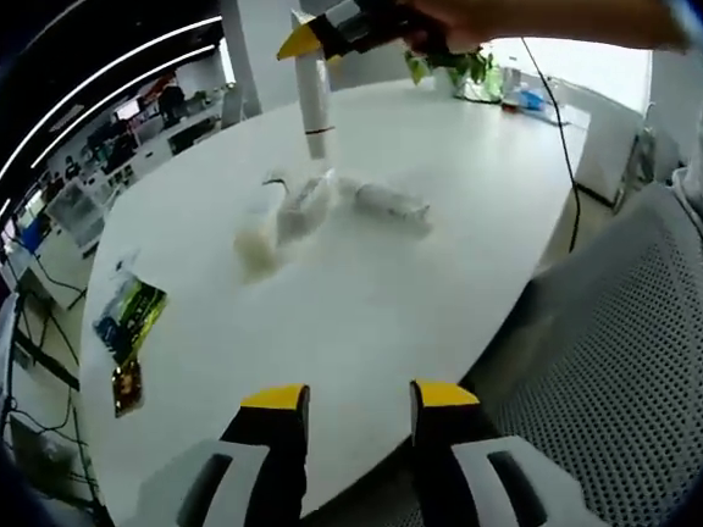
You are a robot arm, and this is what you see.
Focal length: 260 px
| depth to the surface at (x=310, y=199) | 30.0 centimeters |
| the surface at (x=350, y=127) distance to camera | 58.2 centimeters |
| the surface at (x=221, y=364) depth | 19.4 centimeters |
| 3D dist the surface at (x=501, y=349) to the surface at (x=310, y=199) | 25.5 centimeters |
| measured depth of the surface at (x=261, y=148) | 57.8 centimeters |
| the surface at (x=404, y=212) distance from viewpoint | 26.8 centimeters |
